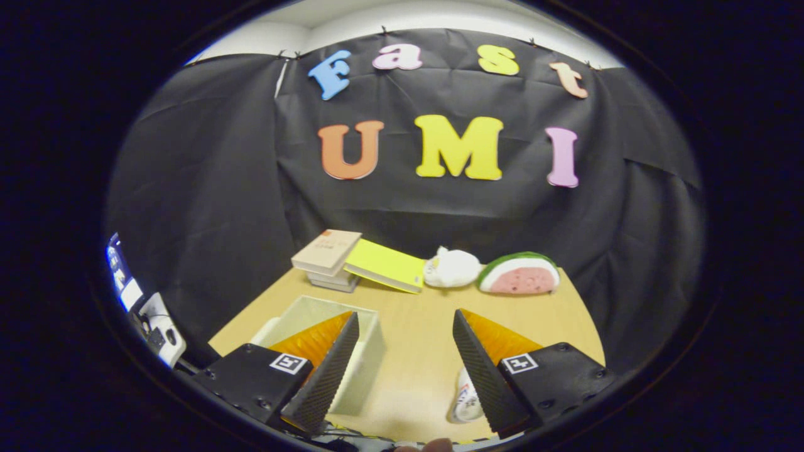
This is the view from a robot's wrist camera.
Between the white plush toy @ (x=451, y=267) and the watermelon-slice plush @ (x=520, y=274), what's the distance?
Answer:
The 3D distance between the white plush toy and the watermelon-slice plush comes to 229mm.
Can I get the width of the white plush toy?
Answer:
The white plush toy is roughly 176mm across.
